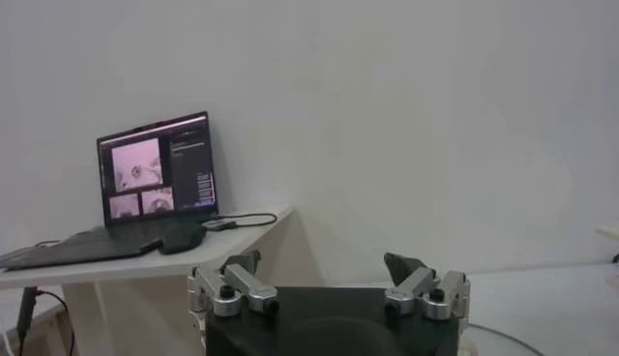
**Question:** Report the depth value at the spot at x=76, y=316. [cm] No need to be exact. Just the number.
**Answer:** 79

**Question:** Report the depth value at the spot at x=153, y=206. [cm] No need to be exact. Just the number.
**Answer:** 82

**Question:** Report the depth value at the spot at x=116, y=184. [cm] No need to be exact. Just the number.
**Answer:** 86

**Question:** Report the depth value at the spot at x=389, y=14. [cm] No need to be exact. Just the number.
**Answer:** 66

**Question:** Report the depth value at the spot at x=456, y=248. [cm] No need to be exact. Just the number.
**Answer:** 68

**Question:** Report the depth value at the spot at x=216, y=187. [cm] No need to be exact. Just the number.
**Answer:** 83

